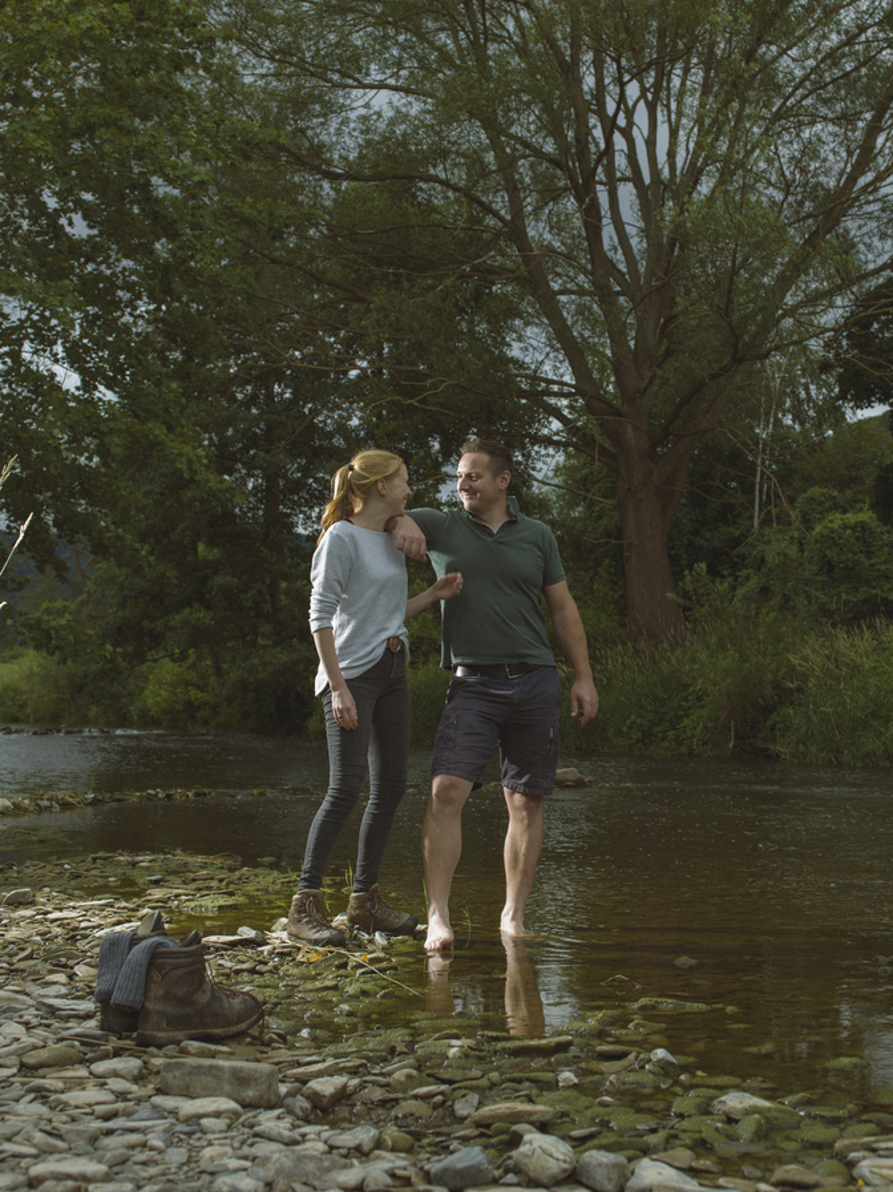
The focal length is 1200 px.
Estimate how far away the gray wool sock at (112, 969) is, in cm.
345.1
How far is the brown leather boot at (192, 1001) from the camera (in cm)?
334.6
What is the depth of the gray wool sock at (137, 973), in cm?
334.8
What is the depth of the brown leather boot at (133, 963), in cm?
337.3
